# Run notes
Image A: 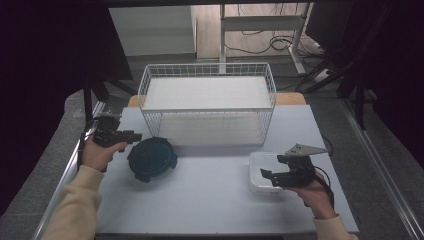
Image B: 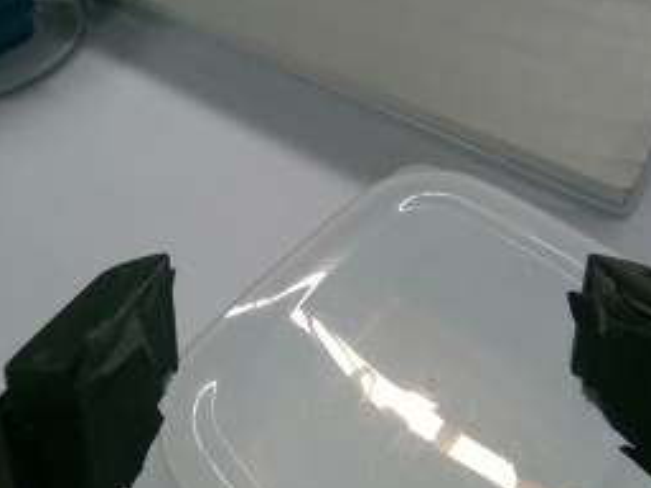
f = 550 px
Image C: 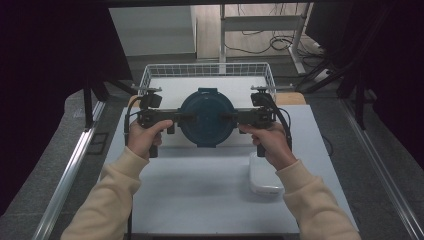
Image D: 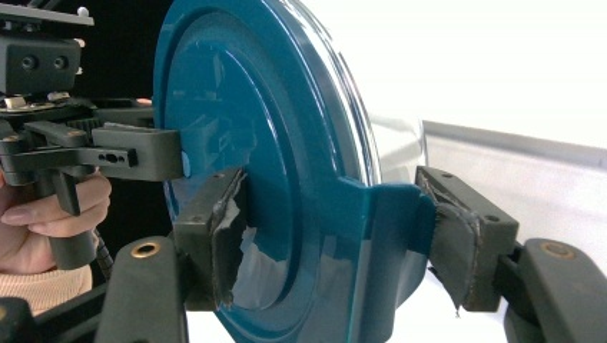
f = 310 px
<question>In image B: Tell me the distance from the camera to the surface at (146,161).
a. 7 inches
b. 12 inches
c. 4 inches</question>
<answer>b. 12 inches</answer>
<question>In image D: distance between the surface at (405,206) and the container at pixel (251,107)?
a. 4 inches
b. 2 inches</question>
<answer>b. 2 inches</answer>
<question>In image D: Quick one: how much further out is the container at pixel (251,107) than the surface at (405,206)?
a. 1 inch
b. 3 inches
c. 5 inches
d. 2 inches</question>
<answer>a. 1 inch</answer>
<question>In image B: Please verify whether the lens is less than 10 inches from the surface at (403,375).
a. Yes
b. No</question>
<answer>a. Yes</answer>
